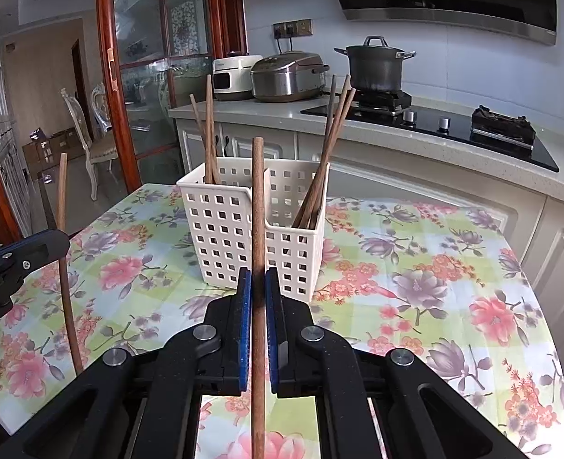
- Find how much deeper the surface at (35, 43) is than the surface at (440, 21) in this image. I need it in cm.
- Approximately 202 cm
- The surface at (107, 308): less than 80 cm from camera? Yes or no?
- Yes
- I'd like the distance from the camera to the surface at (244, 154). I need it in cm.
- Approximately 107 cm
- Camera-to-surface at (476, 90) range in cm?
- Approximately 85 cm
- how about the surface at (471, 323), is it farther than 68 cm from the camera
Yes or no?
- No
- distance the surface at (244, 154) and the surface at (107, 308)
I need it in cm.
- Approximately 85 cm
- What's the camera's distance to the surface at (472, 282) in cm?
- Approximately 34 cm
- distance the surface at (472, 282) and the surface at (35, 43)
I need it in cm.
- Approximately 609 cm
